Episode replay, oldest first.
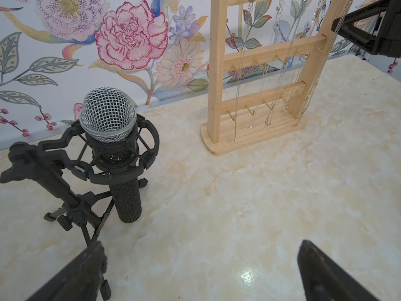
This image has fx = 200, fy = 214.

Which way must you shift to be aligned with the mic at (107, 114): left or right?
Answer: Left
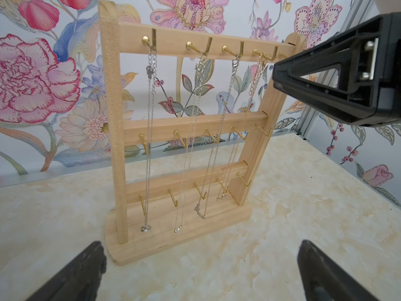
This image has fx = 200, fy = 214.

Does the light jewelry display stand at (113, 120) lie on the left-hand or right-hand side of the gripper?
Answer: Left
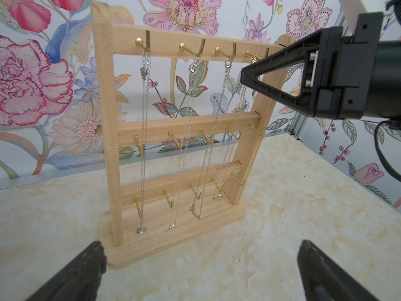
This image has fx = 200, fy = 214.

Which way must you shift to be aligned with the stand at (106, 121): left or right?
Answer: Left
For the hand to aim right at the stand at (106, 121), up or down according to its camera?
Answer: Up
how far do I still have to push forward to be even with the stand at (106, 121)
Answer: 108 millimeters
